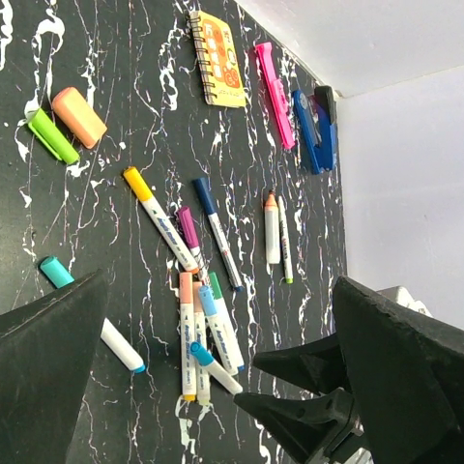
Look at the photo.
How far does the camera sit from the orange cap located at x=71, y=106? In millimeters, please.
271 millimeters
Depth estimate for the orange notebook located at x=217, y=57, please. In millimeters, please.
444 millimeters
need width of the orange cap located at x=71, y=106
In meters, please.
0.022 meters
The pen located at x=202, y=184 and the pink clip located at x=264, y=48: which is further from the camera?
the pink clip
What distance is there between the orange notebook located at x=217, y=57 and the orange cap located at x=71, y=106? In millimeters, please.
232 millimeters
